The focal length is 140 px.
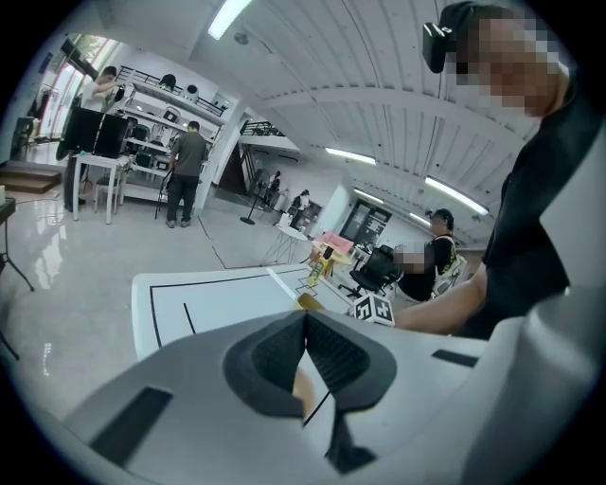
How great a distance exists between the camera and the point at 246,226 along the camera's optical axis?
3261 millimetres

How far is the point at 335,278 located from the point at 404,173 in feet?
9.318

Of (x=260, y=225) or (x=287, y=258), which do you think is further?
(x=260, y=225)

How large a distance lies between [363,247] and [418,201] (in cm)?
238.0

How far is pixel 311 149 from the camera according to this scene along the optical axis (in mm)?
4083

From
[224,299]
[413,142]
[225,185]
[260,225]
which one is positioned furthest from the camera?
[225,185]

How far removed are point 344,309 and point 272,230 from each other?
3535mm

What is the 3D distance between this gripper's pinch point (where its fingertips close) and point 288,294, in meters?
0.454

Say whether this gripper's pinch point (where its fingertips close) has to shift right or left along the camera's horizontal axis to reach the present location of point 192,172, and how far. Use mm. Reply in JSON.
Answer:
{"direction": "left", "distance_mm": 1506}

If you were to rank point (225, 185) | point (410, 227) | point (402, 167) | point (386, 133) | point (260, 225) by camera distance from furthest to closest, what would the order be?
point (225, 185) → point (410, 227) → point (260, 225) → point (402, 167) → point (386, 133)

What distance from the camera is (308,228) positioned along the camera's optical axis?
15.906 feet

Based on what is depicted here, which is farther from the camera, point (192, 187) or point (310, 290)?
point (192, 187)

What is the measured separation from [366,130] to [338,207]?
301.2cm

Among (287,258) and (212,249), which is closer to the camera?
(212,249)

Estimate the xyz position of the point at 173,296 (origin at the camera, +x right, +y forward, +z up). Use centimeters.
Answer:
(-31.7, 26.8, -13.8)

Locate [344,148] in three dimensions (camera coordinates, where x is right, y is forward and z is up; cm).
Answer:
(106.1, 318.2, 235.5)

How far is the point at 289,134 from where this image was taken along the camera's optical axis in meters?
3.341

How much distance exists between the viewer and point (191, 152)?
1.434m

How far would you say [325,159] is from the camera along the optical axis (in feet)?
13.973

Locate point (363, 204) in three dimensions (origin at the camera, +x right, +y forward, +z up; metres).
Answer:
(2.163, 4.782, 1.313)

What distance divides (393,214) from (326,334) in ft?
18.403

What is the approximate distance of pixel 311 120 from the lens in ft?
8.639

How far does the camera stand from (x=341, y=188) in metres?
4.632

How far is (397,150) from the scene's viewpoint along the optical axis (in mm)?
2145

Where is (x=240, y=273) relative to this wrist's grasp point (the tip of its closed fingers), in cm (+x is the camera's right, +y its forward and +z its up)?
(-23.4, 38.7, -6.6)

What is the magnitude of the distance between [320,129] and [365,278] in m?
3.386

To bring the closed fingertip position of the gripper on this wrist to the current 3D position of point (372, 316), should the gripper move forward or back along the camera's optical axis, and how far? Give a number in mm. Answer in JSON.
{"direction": "forward", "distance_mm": 137}
